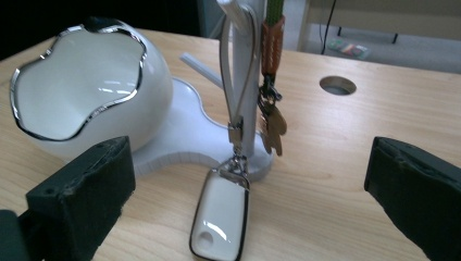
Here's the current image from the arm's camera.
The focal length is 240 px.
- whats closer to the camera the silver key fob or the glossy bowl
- The nearer one is the silver key fob.
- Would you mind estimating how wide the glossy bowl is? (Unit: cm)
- 11.8 cm
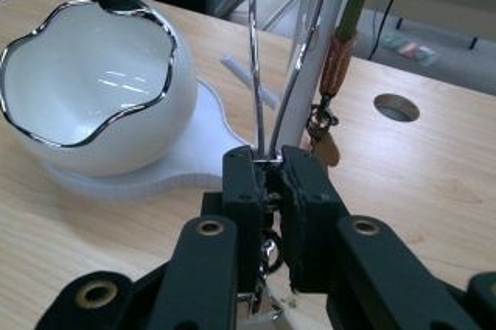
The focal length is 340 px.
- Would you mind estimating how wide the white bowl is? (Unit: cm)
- 12.1 cm
